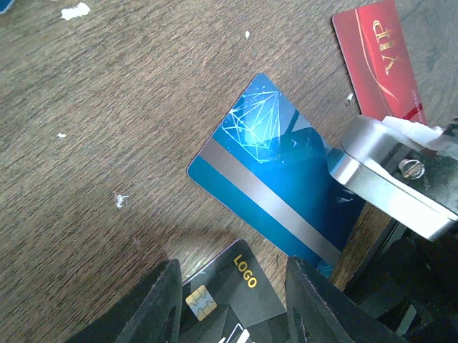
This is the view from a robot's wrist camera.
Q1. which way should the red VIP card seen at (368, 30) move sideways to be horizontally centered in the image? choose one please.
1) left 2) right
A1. 1

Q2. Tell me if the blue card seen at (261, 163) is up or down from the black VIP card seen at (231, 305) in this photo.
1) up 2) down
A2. 1

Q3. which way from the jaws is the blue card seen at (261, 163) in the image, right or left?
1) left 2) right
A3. 2

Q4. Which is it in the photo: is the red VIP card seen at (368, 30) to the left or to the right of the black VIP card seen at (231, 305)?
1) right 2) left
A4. 1

